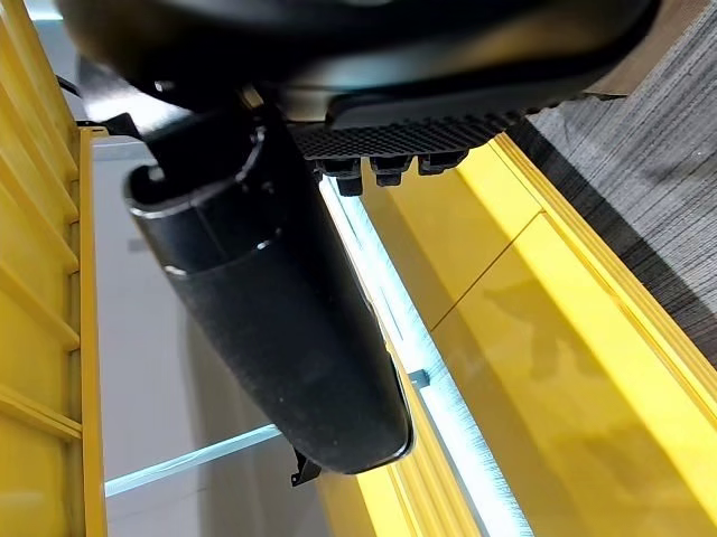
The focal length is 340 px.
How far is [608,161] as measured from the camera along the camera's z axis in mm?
637

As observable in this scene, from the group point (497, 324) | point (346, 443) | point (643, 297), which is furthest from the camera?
point (497, 324)

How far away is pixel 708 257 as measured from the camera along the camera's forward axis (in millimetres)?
526

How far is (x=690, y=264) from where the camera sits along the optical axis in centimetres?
54.9

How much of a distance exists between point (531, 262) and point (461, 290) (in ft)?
0.655

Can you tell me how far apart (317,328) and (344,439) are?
3.2cm

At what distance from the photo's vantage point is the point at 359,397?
0.259ft

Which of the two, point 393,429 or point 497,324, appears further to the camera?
point 497,324

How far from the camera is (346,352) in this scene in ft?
0.246

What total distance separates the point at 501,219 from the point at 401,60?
25.35 inches

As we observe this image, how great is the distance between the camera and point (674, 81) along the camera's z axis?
1.718 ft

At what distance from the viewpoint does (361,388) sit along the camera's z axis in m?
0.079

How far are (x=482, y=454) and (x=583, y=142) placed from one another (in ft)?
2.350

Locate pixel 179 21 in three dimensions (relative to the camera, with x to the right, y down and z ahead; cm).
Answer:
(-2.5, -3.6, 4.8)

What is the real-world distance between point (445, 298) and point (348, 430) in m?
0.784

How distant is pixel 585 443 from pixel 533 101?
671 millimetres

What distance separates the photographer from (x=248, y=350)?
70mm

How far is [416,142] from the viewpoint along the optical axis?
2.95 inches

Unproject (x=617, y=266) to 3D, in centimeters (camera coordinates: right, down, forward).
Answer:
(38.5, -1.4, 50.2)

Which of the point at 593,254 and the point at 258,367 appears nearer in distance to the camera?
the point at 258,367

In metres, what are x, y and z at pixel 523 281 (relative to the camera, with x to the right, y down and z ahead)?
(0.300, 0.009, 0.614)

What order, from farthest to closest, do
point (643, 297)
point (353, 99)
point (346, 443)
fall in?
1. point (643, 297)
2. point (346, 443)
3. point (353, 99)
